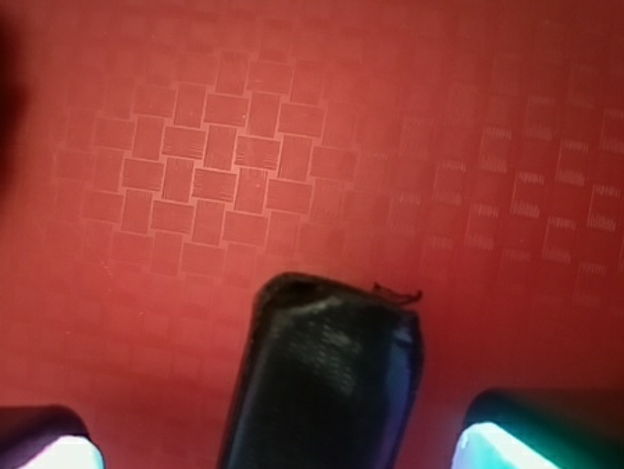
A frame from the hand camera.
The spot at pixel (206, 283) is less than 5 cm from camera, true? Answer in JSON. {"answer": false}
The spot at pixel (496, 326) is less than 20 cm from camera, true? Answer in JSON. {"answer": true}
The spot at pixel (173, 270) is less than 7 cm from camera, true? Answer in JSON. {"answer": false}
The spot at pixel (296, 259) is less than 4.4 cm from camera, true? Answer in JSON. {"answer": false}
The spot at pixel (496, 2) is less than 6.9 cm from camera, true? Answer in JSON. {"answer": false}
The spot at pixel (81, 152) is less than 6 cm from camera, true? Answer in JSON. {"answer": false}
